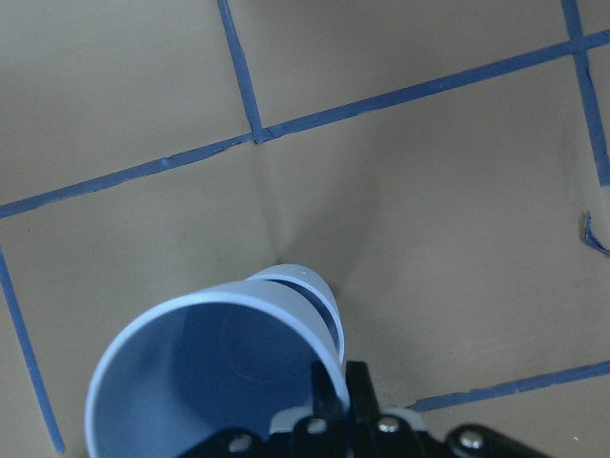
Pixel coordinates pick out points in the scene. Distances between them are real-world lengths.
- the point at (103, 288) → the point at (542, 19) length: 15.6 inches.
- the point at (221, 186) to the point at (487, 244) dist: 8.2 inches.
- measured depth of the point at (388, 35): 12.9 inches.
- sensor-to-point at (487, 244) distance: 13.2 inches.
